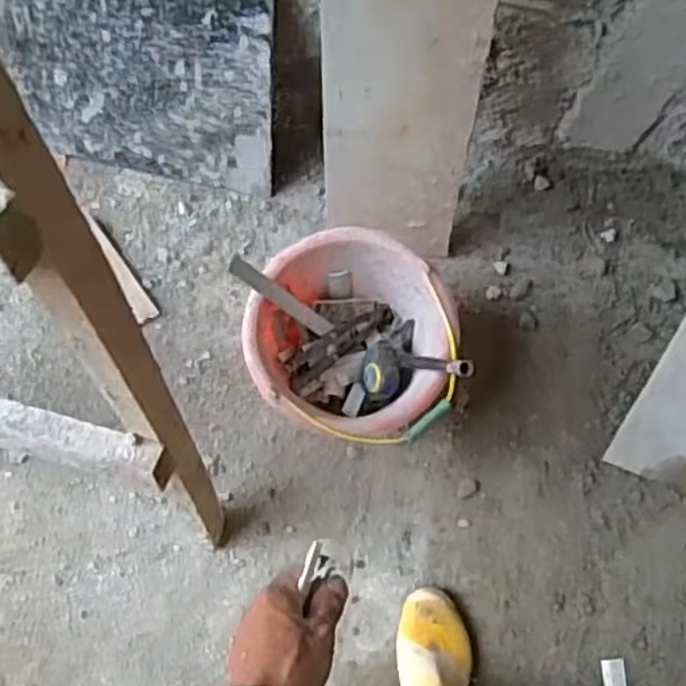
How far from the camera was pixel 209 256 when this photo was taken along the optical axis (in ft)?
4.435

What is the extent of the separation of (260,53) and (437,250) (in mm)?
390

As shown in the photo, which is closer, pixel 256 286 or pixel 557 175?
pixel 256 286

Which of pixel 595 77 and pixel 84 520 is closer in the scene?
pixel 595 77

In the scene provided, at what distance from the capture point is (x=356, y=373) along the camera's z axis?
1.215 metres

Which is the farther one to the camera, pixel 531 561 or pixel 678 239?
pixel 678 239

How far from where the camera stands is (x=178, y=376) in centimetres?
129.3

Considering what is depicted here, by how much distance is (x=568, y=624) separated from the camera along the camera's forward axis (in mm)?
1166

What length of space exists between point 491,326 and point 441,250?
146 millimetres

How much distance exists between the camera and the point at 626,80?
1075 mm

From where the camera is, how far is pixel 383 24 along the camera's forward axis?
96.3 centimetres

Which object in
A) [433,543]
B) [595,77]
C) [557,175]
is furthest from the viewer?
[557,175]

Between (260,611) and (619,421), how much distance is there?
34.02 inches

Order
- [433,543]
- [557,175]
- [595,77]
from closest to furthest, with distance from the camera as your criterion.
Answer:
1. [595,77]
2. [433,543]
3. [557,175]

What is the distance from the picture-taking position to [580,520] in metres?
1.215

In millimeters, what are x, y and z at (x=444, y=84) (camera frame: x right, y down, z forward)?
(125, -310, 1005)

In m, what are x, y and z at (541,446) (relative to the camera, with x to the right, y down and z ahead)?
(0.318, 0.175, 1.241)

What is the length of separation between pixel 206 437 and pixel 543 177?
0.706m

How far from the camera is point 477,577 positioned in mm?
1186

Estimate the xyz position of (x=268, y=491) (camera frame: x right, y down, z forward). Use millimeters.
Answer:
(-120, 247, 1235)

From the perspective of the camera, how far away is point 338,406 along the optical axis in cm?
119.8

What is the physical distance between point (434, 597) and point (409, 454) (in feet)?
0.756

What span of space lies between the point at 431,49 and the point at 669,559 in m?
0.838
